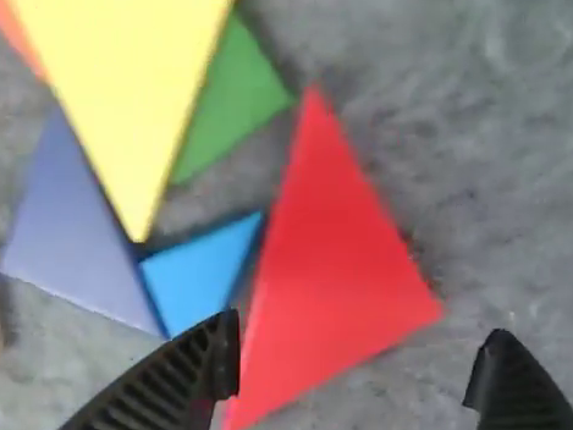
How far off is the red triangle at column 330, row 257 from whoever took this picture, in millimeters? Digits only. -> 145
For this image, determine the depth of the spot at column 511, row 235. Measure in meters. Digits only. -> 0.154
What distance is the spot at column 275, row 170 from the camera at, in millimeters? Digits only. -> 148
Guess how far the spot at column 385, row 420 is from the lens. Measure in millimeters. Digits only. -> 166
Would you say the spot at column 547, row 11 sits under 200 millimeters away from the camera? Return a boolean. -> true
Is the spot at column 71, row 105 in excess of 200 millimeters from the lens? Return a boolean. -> false
